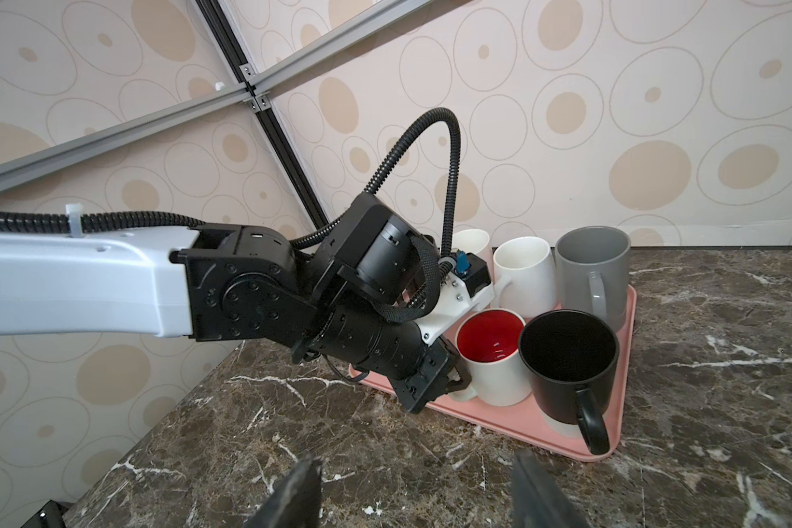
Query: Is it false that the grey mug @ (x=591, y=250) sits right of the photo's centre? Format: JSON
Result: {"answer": "no"}
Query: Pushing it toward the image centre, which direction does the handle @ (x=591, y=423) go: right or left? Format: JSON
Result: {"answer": "left"}
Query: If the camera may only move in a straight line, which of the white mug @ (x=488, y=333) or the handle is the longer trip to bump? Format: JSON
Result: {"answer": "the white mug"}
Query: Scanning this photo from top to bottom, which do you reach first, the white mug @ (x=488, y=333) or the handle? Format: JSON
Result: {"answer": "the white mug"}
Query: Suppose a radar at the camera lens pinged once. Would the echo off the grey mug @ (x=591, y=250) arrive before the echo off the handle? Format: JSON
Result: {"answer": "no"}
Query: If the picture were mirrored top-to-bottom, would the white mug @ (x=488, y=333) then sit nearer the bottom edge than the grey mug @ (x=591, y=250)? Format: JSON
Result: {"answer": "no"}
